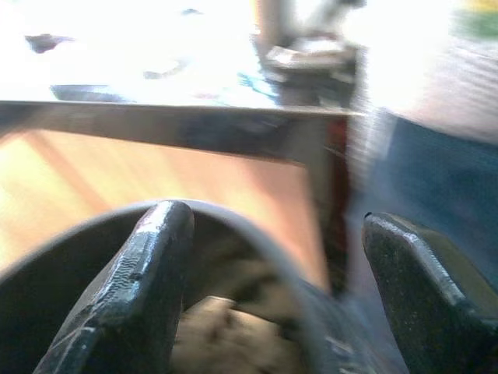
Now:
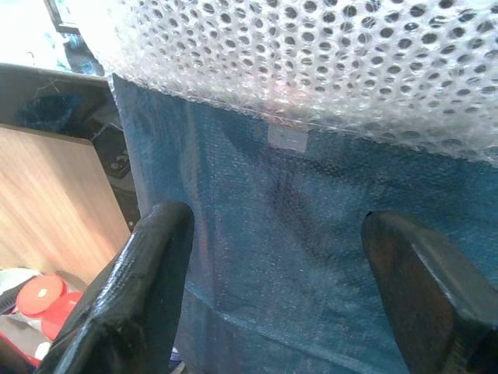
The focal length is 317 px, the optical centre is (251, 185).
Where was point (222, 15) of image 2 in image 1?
out of view
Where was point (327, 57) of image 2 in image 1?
out of view
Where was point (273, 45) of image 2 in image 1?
out of view
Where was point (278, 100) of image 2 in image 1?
out of view
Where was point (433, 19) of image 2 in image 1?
out of view
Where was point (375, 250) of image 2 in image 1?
on the gripper
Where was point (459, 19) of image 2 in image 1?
out of view
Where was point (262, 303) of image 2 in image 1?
out of view
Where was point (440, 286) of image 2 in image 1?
on the gripper
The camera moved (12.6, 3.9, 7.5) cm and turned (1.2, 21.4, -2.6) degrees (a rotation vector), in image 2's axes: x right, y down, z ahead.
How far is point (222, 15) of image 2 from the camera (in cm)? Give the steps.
In image 1: out of view, so can't triangulate
Estimated depth ~ 13.2 cm
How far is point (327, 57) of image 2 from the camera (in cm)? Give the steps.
In image 1: out of view, so can't triangulate
Estimated depth ~ 12.7 cm
